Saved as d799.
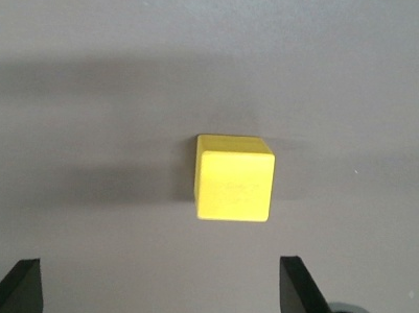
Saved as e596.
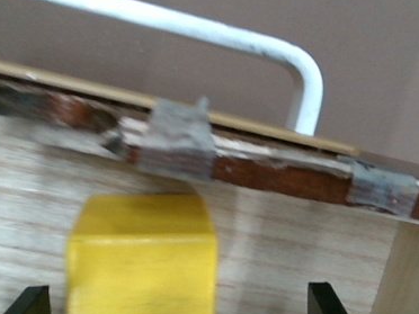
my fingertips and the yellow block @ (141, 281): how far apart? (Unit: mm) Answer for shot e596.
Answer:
28 millimeters.
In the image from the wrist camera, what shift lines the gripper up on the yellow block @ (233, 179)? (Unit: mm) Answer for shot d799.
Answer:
Right by 42 millimeters, then up by 7 millimeters.
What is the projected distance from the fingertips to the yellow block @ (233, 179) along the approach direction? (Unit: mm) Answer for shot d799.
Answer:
106 millimeters.
